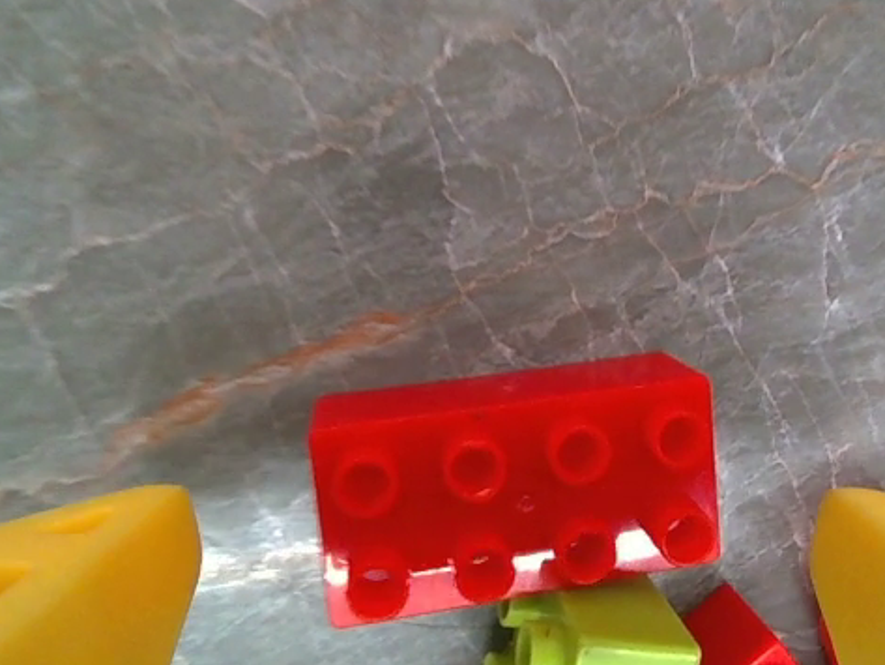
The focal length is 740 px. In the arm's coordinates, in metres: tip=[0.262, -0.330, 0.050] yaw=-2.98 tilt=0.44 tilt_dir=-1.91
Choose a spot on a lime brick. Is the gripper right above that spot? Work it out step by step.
Lime brick: pixel (599, 645)
Going straight down, the gripper lands at: (481, 478)
Gap right in the picture ≈ 0.015 m
Gap up in the picture ≈ -0.023 m
Picture right, in the arm's axes = (cos(yaw), sin(yaw)) = (cos(-2.98), sin(-2.98)) = (-0.987, -0.161)
Picture up, in the arm's axes = (-sin(yaw), cos(yaw)) = (0.161, -0.987)
Move = gap right * picture right + gap up * picture up = 0.015 * (-0.987, -0.161) + (-0.023) * (0.161, -0.987) = (-0.019, 0.020) m
New position = tip + move = (0.262, -0.330) + (-0.019, 0.020) = (0.243, -0.310) m
Distance to move = sqrt((-0.019)^2 + 0.020^2) = 0.028 m
Lined up (within 0.02 m)? 0.028 >= 0.02, so no
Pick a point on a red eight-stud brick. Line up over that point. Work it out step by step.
Red eight-stud brick: pixel (513, 484)
Going straight down, the gripper lands at: (481, 478)
Gap right in the picture ≈ 0.006 m
Gap up in the picture ≈ -0.003 m
Picture right, in the arm's axes = (cos(yaw), sin(yaw)) = (cos(-2.98), sin(-2.98)) = (-0.987, -0.161)
Picture up, in the arm's axes = (-sin(yaw), cos(yaw)) = (0.161, -0.987)
Move = gap right * picture right + gap up * picture up = 0.006 * (-0.987, -0.161) + (-0.003) * (0.161, -0.987) = (-0.006, 0.002) m
New position = tip + move = (0.262, -0.330) + (-0.006, 0.002) = (0.256, -0.328) m
Distance to move = sqrt((-0.006)^2 + 0.002^2) = 0.006 m
Lined up to begin with (within 0.02 m)? 0.006 < 0.02, so yes
